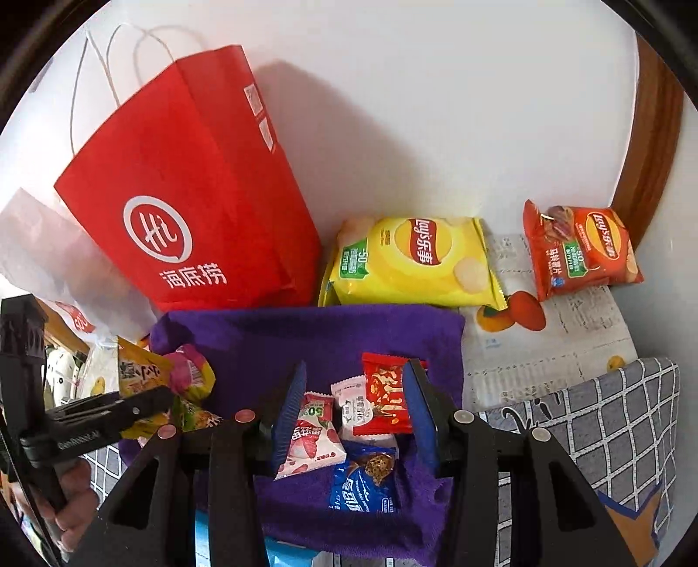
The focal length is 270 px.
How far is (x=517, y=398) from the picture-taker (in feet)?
0.616

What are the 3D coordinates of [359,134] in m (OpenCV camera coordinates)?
(0.005, -0.159, 0.232)

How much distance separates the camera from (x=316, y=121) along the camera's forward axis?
220 mm

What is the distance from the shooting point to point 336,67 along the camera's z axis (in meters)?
0.175

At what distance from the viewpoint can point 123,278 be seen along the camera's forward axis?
0.267 meters

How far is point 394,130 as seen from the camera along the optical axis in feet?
0.745

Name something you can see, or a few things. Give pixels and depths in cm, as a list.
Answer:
- red candy (386,399): 18.4 cm
- orange chips bag (580,251): 22.3 cm
- strawberry candy packet (312,441): 17.5 cm
- yellow chips bag (415,262): 25.5 cm
- blue cookie packet (364,482): 16.0 cm

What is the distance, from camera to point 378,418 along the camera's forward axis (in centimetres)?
17.9

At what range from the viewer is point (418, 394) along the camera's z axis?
0.275 ft

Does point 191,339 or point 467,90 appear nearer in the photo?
point 467,90

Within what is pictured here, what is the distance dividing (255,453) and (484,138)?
0.311 meters

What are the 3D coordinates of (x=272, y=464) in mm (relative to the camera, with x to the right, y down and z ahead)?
(-22, 46, 61)

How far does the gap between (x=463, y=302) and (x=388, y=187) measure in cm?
14.7

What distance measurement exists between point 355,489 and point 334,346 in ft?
0.435

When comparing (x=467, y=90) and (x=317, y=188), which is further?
(x=317, y=188)

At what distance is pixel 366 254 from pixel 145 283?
0.265 metres

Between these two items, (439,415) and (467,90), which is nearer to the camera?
(439,415)

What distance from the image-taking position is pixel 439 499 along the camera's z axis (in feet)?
0.425
